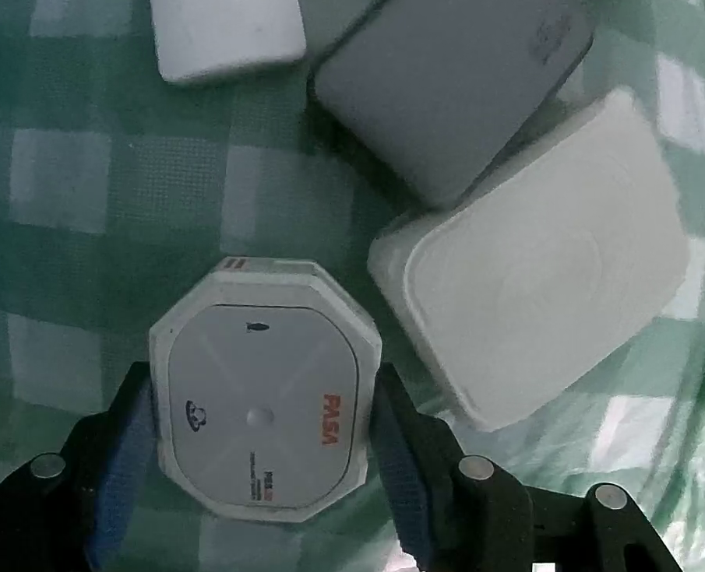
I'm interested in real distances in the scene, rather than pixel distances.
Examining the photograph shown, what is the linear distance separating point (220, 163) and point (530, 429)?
0.13 meters

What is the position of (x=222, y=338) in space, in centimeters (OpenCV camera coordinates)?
(-2.8, 1.2, 10.3)

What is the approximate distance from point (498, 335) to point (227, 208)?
0.08 metres

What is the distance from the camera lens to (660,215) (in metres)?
0.11

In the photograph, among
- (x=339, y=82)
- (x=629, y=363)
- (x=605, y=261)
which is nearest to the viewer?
(x=339, y=82)

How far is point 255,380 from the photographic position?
0.10 meters

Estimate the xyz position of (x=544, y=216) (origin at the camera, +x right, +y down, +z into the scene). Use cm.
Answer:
(4.7, -1.6, 10.8)

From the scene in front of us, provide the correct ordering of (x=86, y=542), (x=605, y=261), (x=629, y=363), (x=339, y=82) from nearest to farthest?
1. (x=86, y=542)
2. (x=339, y=82)
3. (x=605, y=261)
4. (x=629, y=363)

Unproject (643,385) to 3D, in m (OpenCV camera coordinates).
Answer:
(0.111, 0.038, 0.154)

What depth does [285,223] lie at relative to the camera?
0.431 ft

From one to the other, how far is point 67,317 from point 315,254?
0.08 m

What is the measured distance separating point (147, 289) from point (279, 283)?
5.2 cm

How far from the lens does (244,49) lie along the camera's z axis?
11.0 centimetres

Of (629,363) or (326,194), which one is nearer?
(326,194)

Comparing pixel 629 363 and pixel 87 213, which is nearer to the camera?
pixel 87 213

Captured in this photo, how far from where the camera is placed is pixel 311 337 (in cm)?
10.5

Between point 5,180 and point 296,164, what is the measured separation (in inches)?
3.66

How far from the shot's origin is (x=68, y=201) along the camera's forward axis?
0.405 ft

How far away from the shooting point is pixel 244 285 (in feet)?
0.34

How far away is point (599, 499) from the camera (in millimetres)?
72

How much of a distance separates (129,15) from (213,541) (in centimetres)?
17.8

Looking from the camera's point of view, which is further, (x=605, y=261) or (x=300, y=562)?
(x=300, y=562)

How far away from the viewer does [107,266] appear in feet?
0.42
